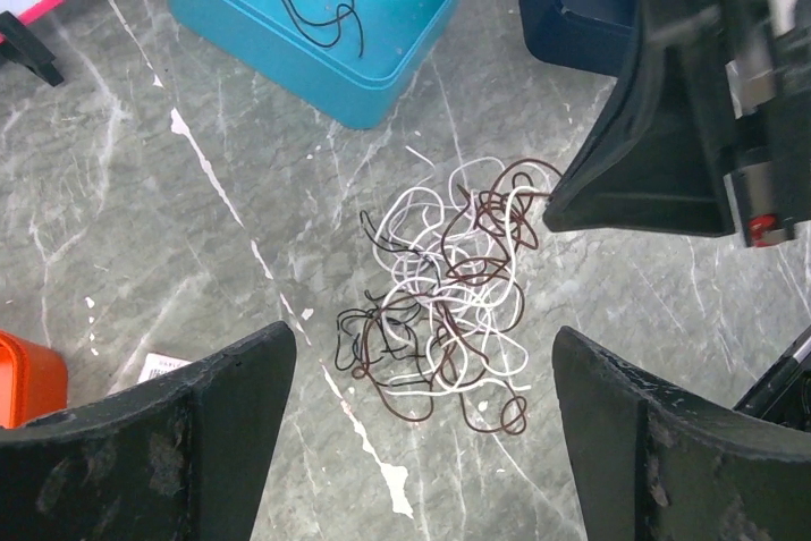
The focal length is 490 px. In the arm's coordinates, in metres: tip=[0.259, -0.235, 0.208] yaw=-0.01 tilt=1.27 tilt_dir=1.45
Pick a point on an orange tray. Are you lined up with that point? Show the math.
Orange tray: pixel (14, 405)
Where the gripper would land if lowered straight down: (333, 401)
Gap right in the picture ≈ -0.152 m
Gap up in the picture ≈ -0.016 m
Picture right, in the arm's axes = (cos(yaw), sin(yaw)) = (cos(-0.01), sin(-0.01)) = (1.000, -0.010)
Picture up, in the arm's axes = (-sin(yaw), cos(yaw)) = (0.010, 1.000)
Move = gap right × picture right + gap up × picture up = -0.152 × (1.000, -0.010) + (-0.016) × (0.010, 1.000) = (-0.152, -0.014) m
New position = tip + move = (0.259, -0.235) + (-0.152, -0.014) = (0.107, -0.249) m
Distance to move = √((-0.152)² + (-0.014)²) = 0.153 m
Lined up (within 0.02 m)? 0.153 ≥ 0.02, so no
